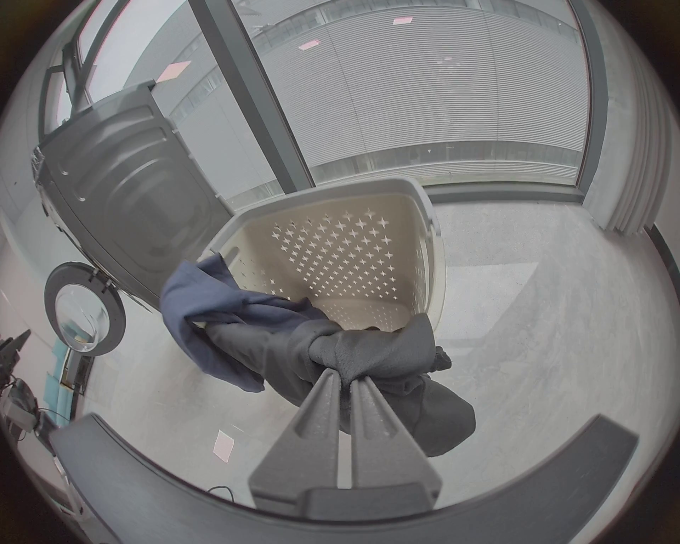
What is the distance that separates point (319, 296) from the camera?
56.8 cm

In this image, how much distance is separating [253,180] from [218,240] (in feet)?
2.437

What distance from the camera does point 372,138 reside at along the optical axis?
65.1 cm

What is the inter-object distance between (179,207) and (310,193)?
402 mm

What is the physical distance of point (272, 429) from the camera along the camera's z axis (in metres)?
0.367

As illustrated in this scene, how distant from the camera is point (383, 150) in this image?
682mm

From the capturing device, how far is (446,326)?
16.48 inches

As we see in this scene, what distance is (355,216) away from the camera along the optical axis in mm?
312

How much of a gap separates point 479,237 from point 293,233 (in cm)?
61.8

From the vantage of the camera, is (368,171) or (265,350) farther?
(368,171)

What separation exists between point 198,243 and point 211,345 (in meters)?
0.379

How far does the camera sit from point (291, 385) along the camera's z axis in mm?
138

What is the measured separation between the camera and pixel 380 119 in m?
0.584

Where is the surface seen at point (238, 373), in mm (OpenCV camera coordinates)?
(-174, 172, 263)

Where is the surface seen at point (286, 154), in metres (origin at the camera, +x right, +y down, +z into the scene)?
(-0.220, -0.468, 0.648)

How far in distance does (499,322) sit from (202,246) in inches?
33.22

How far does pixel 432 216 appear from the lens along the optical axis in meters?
0.169

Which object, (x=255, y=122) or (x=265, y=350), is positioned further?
(x=255, y=122)

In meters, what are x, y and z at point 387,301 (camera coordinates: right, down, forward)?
(0.129, 0.083, 0.497)

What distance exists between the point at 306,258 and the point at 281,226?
103mm

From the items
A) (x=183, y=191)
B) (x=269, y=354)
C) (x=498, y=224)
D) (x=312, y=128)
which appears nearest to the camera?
(x=269, y=354)

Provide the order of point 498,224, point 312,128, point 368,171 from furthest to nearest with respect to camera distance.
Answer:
point 368,171
point 312,128
point 498,224

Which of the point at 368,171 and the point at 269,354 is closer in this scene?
the point at 269,354
